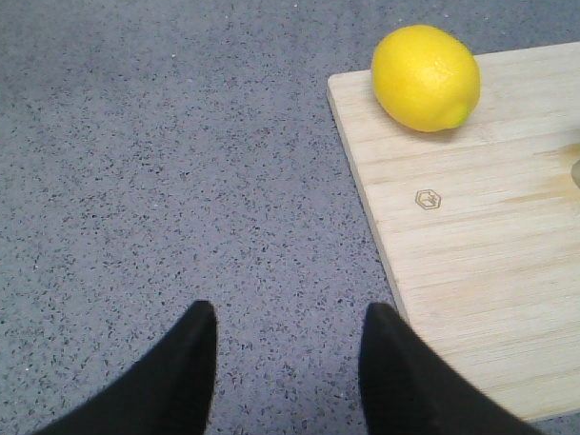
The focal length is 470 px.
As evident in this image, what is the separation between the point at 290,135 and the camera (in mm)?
375

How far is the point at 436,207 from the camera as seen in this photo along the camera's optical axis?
12.32 inches

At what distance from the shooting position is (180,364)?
0.278 feet

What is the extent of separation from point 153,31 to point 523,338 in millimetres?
406

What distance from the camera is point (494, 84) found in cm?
38.1

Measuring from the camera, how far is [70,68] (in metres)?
0.425

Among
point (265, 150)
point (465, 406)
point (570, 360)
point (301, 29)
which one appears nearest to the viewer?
point (465, 406)

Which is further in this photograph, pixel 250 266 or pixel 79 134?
pixel 79 134

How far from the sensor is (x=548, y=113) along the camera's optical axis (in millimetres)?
363

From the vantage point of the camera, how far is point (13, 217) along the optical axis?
33.6cm

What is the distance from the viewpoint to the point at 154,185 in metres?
0.350

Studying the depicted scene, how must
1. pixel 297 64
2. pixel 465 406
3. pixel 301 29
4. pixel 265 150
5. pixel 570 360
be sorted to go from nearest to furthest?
pixel 465 406 → pixel 570 360 → pixel 265 150 → pixel 297 64 → pixel 301 29

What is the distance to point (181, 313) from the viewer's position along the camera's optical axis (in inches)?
11.59

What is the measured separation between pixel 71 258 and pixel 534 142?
0.337 metres

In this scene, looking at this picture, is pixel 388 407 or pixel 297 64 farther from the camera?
pixel 297 64

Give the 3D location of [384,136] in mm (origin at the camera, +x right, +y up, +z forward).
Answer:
(70, 60, 348)

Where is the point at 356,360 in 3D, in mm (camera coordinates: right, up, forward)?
(39, -83, 276)

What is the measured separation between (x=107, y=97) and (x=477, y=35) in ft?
1.129

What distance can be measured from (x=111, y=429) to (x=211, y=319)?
0.040 metres

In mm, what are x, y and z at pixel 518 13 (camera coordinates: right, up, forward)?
(225, 201, 459)

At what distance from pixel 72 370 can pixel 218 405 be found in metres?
0.088

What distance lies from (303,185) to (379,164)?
57mm
